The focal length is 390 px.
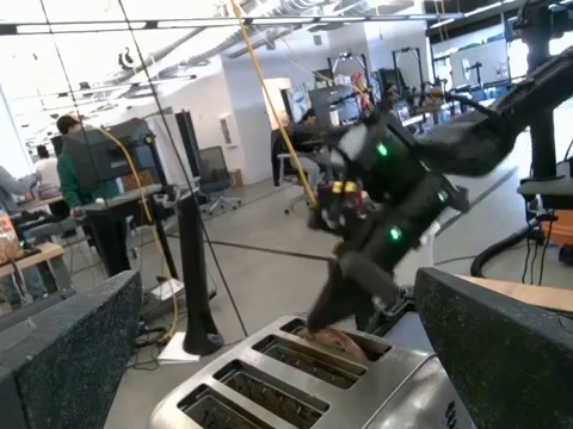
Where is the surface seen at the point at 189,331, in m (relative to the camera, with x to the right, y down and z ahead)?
(-0.593, 0.714, 2.288)

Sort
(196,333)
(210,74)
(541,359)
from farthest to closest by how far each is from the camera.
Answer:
(210,74), (196,333), (541,359)

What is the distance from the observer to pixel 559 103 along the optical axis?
435 millimetres

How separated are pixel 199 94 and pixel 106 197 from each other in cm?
333.4

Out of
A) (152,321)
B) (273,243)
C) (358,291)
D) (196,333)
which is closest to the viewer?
(358,291)

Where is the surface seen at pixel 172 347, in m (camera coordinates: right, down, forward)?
(-0.727, 0.847, 2.387)

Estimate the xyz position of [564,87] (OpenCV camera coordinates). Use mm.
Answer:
(292, -135, 434)

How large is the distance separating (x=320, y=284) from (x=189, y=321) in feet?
3.442

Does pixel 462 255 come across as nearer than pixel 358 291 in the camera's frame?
No

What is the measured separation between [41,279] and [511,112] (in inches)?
105.22

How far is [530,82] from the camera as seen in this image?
17.17 inches

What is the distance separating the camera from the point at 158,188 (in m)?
2.728

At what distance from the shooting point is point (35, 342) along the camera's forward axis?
0.196 feet

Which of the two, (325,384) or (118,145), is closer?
(325,384)

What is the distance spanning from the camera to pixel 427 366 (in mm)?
387

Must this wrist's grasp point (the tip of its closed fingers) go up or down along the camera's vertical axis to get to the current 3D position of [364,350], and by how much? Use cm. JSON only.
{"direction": "down", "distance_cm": 13.0}

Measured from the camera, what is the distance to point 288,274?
3.169m

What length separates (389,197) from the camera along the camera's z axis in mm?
401

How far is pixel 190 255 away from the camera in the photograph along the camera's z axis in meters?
2.189

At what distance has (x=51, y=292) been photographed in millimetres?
2348

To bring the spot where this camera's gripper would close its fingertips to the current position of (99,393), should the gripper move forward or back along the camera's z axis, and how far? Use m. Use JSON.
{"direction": "back", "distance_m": 0.034}

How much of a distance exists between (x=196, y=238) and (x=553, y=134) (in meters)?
1.692

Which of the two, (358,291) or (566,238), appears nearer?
(358,291)

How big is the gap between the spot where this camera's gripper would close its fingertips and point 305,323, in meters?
0.404

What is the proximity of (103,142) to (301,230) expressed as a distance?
2.276m

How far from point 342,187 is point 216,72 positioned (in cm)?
556.5

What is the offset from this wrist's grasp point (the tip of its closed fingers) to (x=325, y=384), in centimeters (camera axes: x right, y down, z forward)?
(3.7, 14.7, 27.2)
